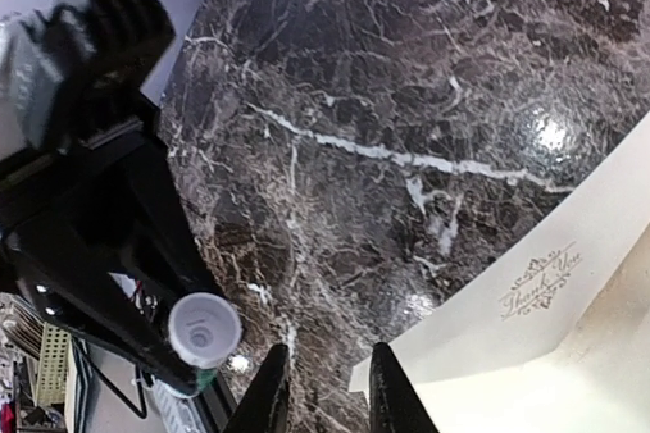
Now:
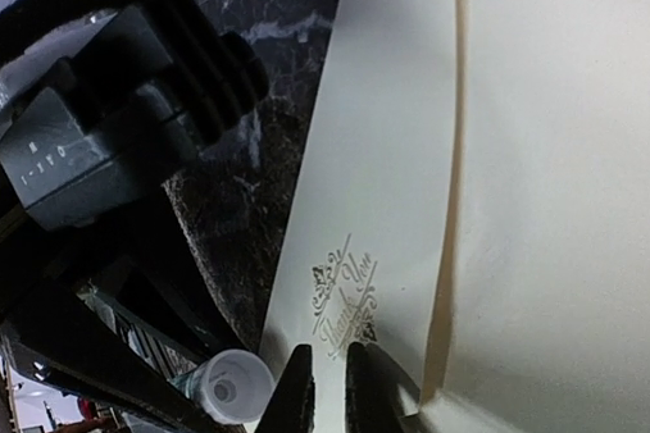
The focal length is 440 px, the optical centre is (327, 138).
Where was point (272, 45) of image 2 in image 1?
[482, 179]
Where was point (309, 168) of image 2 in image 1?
[501, 260]
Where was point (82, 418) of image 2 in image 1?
out of view
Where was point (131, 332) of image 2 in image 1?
hidden
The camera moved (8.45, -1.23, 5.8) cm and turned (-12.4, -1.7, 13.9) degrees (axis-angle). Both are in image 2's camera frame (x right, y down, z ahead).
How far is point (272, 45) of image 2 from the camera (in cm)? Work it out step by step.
Match in image 1: (482, 179)
Lens distortion: too large to triangulate
Depth by eye ≈ 11.8 cm
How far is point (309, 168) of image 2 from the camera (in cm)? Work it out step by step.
Match in image 1: (501, 260)
Lens distortion: too large to triangulate
Depth by eye ≈ 10.7 cm
